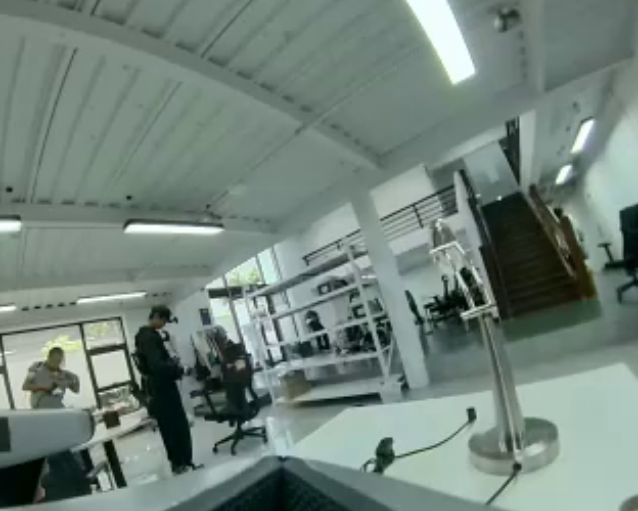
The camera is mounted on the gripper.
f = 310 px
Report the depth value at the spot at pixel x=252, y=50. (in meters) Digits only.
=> 1.88
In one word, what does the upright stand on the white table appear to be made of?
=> Metal
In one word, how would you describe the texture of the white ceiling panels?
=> Ridged
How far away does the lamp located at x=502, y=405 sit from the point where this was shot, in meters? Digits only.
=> 0.41
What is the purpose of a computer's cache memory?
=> Cache memory stores frequently used data so that the processor can access it quickly.
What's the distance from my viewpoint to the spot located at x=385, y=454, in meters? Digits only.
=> 0.49
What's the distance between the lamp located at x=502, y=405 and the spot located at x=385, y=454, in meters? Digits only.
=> 0.22
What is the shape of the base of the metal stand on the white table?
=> Round and flat, like a disc
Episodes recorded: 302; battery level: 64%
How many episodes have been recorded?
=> A total of 302 episodes have been recorded.
